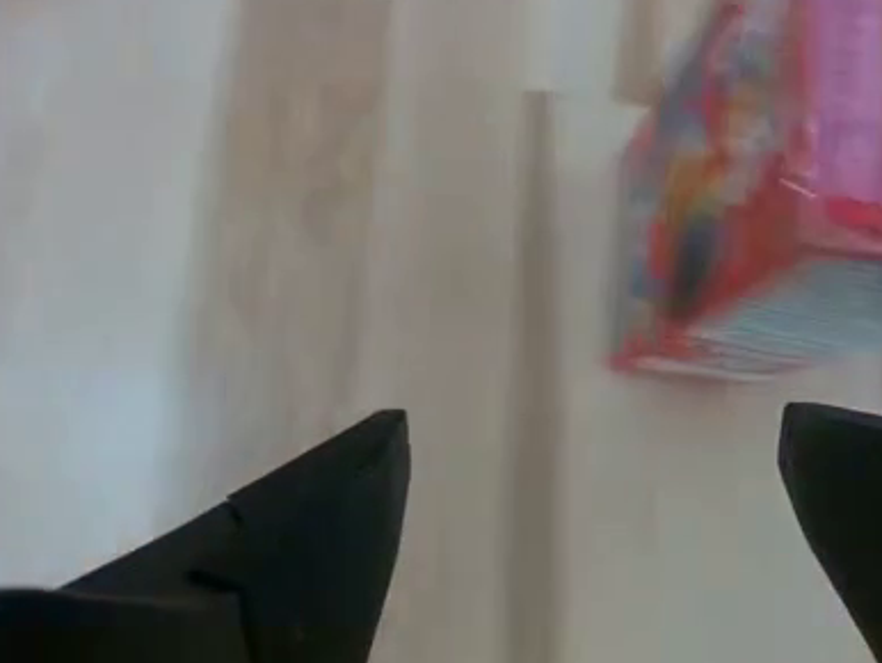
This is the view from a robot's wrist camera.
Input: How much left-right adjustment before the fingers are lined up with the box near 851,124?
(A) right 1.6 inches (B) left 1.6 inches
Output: (A) right 1.6 inches
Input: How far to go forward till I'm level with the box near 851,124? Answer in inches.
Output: 0.9 inches
